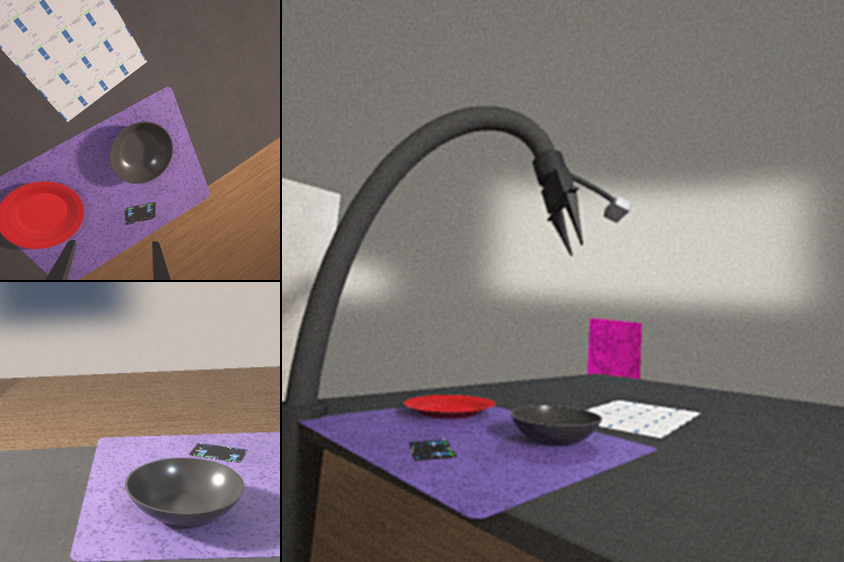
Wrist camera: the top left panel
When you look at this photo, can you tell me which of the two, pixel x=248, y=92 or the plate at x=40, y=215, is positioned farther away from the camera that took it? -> pixel x=248, y=92
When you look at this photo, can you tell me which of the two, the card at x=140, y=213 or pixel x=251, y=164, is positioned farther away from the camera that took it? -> pixel x=251, y=164
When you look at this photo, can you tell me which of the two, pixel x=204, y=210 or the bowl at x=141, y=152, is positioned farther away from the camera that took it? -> pixel x=204, y=210
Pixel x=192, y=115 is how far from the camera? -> 49.8 cm
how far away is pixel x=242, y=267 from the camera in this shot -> 231.8 cm
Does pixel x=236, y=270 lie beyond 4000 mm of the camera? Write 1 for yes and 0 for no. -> 0
